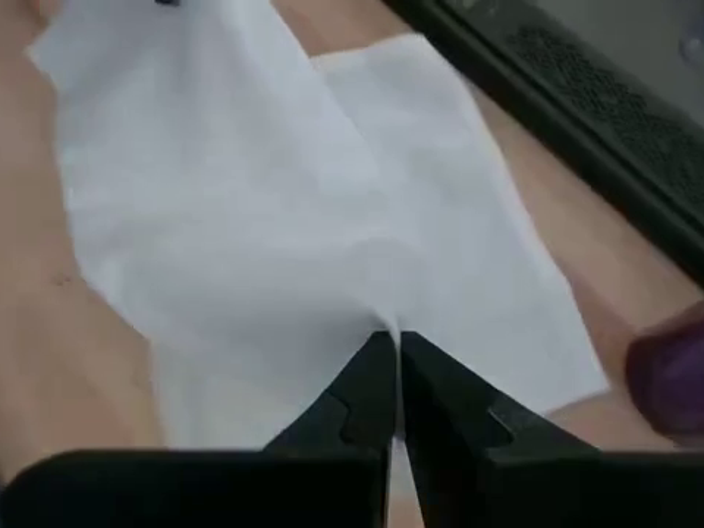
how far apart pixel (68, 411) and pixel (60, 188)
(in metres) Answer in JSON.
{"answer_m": 0.113}
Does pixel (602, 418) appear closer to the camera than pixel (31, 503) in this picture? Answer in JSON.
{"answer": false}
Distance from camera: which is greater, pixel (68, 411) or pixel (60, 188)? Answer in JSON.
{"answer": "pixel (60, 188)"}
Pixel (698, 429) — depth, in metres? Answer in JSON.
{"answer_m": 0.212}
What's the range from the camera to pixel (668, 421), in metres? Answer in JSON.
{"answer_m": 0.226}
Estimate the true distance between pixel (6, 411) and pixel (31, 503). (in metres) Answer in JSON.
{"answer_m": 0.213}
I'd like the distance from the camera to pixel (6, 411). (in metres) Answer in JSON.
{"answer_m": 0.200}
